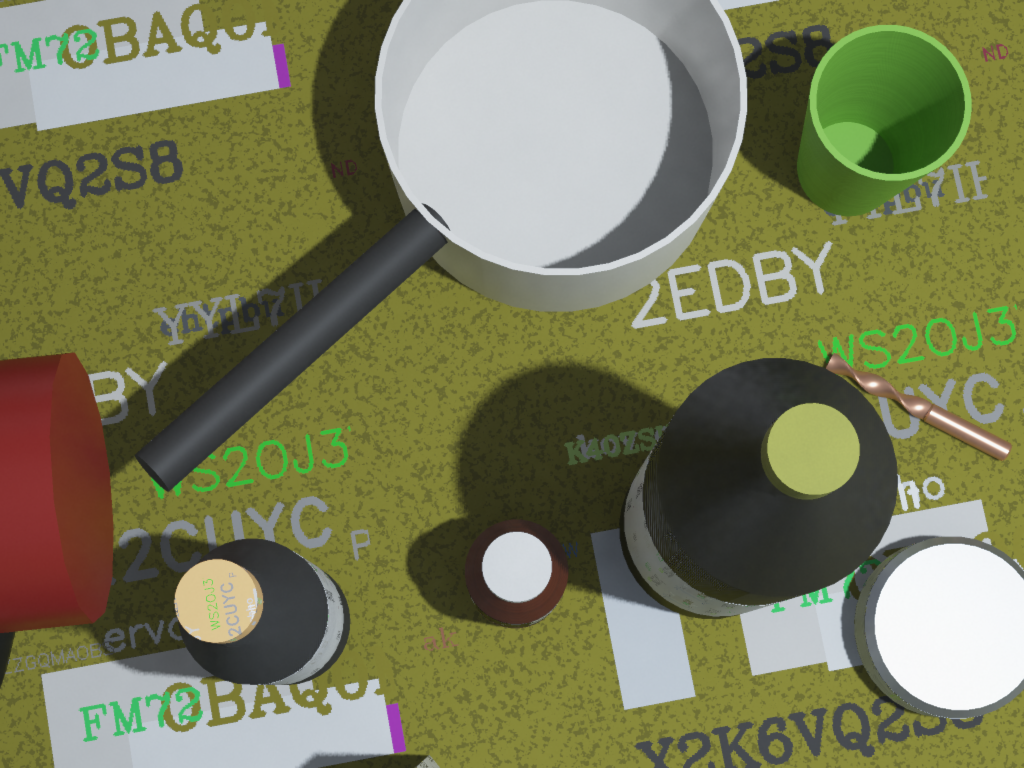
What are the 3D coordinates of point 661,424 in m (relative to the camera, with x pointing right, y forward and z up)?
(0.074, 0.918, -0.020)

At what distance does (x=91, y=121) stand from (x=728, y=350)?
13.46 inches

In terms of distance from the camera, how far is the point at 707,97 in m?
0.93

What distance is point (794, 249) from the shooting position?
93.2 cm

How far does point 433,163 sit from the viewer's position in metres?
0.93

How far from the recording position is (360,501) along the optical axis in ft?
2.99

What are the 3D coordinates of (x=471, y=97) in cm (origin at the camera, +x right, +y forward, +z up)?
(-2.1, 94.0, 14.5)

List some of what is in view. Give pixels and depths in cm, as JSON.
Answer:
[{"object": "cup", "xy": [880, 118], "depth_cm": 92.4}]

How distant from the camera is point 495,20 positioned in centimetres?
94.7

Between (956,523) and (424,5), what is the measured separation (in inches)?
14.16

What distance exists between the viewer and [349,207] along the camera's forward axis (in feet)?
3.07

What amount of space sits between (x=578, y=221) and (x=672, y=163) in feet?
0.18

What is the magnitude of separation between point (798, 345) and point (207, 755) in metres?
0.35

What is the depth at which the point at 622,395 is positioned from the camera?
36.21 inches

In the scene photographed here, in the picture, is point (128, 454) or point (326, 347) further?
point (128, 454)

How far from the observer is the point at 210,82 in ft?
3.10

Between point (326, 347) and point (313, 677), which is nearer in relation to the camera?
point (326, 347)

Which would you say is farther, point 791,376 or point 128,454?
point 128,454
